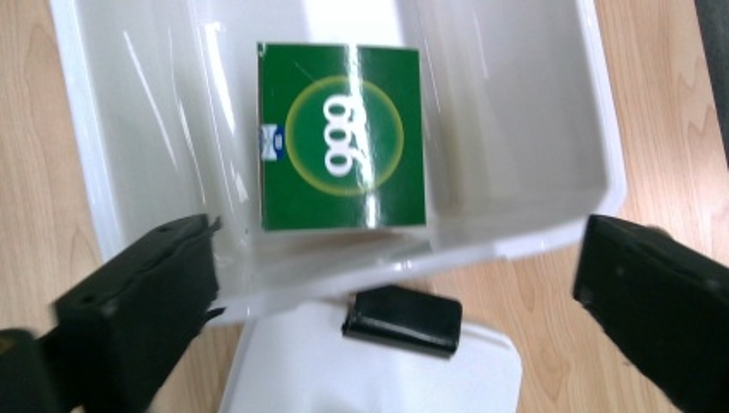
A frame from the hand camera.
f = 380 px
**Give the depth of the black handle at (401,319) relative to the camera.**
About 216 millimetres from the camera.

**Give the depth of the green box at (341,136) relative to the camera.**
About 171 millimetres from the camera.

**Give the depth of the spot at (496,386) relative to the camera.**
About 233 millimetres from the camera.

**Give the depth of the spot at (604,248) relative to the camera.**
About 79 millimetres from the camera.

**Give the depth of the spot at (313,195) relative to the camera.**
About 168 millimetres from the camera.

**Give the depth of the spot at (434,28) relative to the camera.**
About 262 millimetres from the camera.

